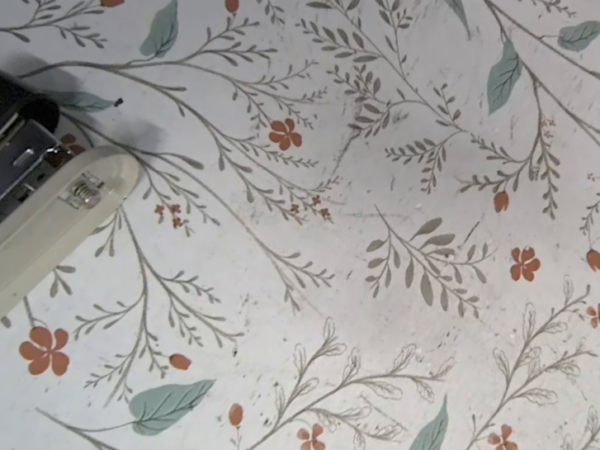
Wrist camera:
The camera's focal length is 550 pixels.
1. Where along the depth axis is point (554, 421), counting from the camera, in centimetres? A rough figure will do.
24 centimetres.
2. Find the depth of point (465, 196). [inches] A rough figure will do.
10 inches.
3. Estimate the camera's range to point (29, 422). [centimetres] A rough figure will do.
24 centimetres.
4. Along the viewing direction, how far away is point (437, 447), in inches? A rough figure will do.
9 inches.
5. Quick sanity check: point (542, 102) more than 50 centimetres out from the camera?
No.
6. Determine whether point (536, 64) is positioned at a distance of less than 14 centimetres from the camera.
No.
